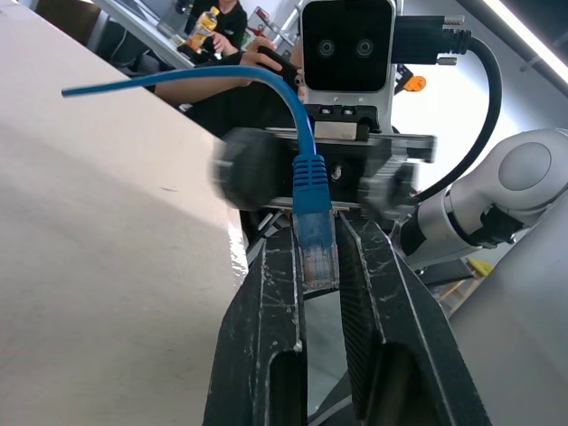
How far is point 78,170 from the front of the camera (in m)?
0.320

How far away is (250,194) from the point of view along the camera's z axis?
0.458ft

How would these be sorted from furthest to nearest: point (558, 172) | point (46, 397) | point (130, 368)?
point (558, 172), point (130, 368), point (46, 397)

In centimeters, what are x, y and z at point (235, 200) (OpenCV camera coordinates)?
(-1.8, -0.5, 13.7)

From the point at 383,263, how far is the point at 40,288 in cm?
21.8

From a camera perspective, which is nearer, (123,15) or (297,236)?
(297,236)

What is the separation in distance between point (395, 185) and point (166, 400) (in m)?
0.178

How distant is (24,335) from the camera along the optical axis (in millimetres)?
184

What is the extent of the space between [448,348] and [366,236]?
0.097 feet

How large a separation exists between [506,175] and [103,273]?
1.003 feet

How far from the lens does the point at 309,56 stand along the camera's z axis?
0.168 meters

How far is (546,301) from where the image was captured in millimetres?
227

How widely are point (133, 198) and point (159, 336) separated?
0.157m

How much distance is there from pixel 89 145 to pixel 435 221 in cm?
34.8

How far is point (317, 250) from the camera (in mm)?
91

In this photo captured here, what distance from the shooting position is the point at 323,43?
0.162 m

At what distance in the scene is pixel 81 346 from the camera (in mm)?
199

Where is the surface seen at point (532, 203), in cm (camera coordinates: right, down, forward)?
(18.3, -0.7, 26.0)

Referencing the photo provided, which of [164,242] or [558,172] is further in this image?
[164,242]

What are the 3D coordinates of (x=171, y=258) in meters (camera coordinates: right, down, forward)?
(-0.100, 0.040, 0.315)

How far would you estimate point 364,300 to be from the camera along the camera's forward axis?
0.066 metres

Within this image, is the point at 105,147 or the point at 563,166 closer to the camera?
the point at 563,166

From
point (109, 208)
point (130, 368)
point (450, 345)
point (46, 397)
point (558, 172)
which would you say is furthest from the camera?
point (109, 208)
